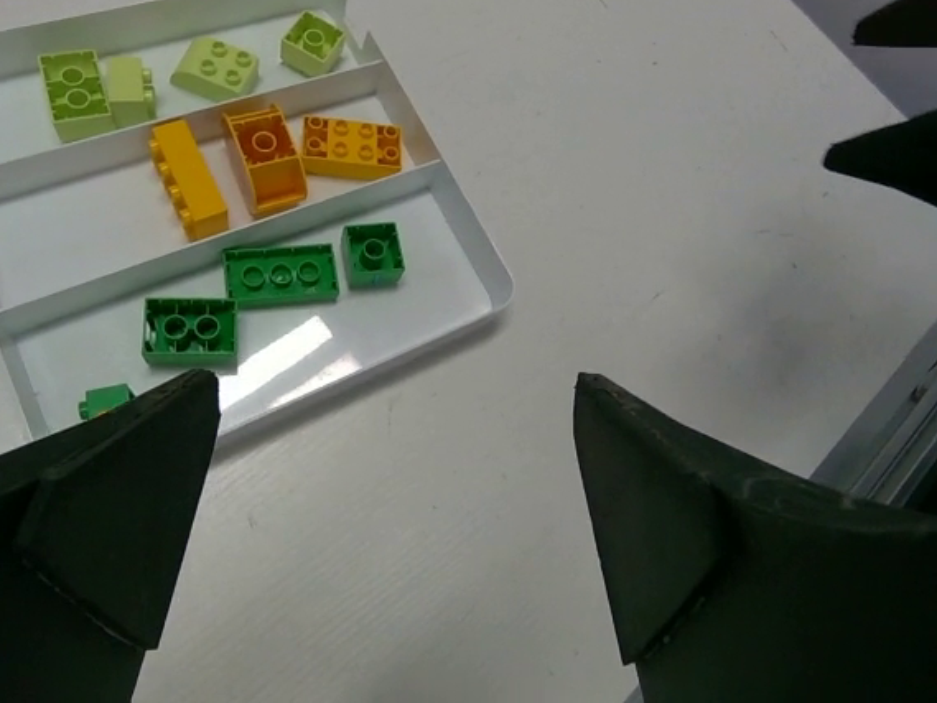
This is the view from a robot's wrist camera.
In the camera view, which way is the white tray located at (71, 234) from the small lego located at (371, 249): left or right?
left

With respect to the white tray located at (71, 234), is the orange lego located at (261, 147) on the right or the left as seen in the photo?
right

From this view, does the small lego located at (371, 249) appear wider than 20 millimeters? Yes or no?
Yes.

Would you say the orange lego located at (261, 147) is narrower than 50 millimeters? Yes or no?
Yes.

